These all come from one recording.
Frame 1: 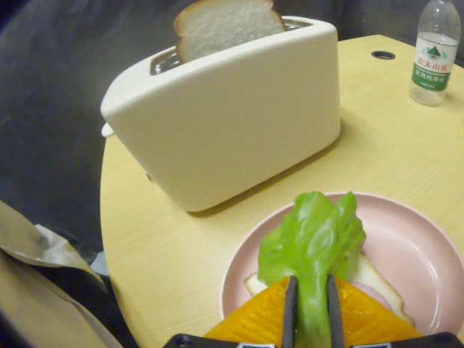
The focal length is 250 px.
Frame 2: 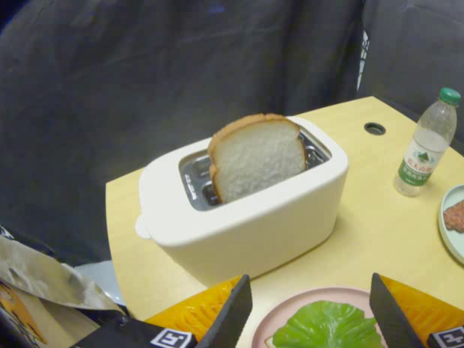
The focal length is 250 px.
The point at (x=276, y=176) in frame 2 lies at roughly 9.7 in from the camera.
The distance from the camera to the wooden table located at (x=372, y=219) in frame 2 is 13.6 in.
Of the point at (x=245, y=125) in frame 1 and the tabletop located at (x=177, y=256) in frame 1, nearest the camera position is the point at (x=245, y=125) in frame 1.
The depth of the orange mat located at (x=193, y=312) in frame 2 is 3.9 in.
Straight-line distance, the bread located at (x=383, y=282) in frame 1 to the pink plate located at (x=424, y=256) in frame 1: 2.2 in.
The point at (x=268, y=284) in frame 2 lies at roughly 12.2 in from the camera.
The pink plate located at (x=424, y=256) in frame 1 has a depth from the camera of 6.0 in.
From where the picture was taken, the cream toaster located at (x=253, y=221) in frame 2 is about 8.2 in away.
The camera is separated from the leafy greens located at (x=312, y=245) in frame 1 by 5.4 in.
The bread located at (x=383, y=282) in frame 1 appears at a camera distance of 5.6 in.
